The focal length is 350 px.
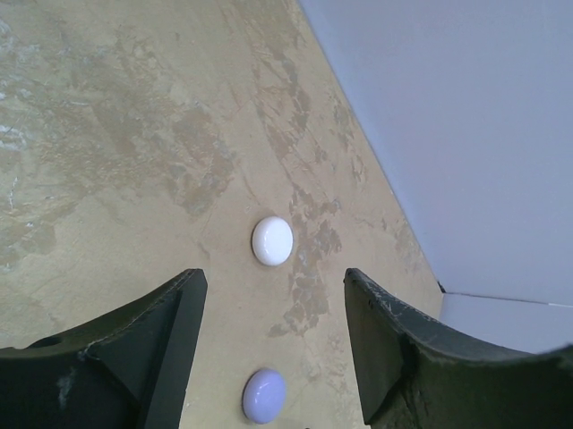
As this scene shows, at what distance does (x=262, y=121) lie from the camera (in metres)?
0.36

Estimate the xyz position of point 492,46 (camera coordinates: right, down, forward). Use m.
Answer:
(0.235, -0.200, 0.401)

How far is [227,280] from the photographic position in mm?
320

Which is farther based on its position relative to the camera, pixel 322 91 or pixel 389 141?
pixel 389 141

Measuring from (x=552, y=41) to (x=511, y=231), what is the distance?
1.195 ft

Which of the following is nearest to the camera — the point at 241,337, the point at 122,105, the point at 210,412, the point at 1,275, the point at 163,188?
the point at 1,275

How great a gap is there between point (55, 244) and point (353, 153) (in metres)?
0.40

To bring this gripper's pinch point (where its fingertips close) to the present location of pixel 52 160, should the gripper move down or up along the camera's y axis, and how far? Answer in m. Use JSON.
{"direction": "up", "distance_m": 0.060}

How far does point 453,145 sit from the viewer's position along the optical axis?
53.5 centimetres

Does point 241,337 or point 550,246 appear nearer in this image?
point 241,337

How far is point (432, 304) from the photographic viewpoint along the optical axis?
813 mm

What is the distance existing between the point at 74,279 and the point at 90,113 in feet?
0.36

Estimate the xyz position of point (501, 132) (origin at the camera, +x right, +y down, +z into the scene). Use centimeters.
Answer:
(29.8, -12.0, 48.8)

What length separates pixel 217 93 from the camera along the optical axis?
31.4 cm

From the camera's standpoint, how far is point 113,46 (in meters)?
0.24

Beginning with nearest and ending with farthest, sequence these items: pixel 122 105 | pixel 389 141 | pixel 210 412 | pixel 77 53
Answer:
pixel 77 53 < pixel 122 105 < pixel 210 412 < pixel 389 141

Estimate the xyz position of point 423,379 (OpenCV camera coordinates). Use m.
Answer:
(0.024, 0.029, 0.063)

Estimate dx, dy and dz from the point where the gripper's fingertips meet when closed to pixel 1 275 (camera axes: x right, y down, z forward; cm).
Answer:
(-15.2, 0.7, 4.2)

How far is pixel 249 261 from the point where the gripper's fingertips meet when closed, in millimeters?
198

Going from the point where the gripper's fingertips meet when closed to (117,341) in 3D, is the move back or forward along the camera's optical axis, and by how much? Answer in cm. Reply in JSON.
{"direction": "back", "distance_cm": 7.4}

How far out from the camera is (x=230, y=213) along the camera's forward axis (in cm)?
32.4

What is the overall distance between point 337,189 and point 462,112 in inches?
8.14

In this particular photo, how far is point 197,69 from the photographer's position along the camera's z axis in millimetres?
298

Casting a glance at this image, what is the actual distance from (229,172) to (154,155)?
3.00 inches

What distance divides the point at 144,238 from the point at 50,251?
6.1cm

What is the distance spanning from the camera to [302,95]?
1.369 feet

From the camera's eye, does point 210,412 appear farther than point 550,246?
No
